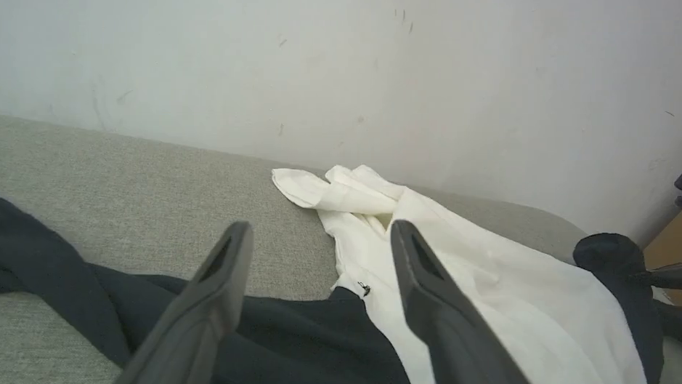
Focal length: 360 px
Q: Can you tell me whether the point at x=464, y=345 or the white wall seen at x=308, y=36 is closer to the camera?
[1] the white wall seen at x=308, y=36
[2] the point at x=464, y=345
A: 2
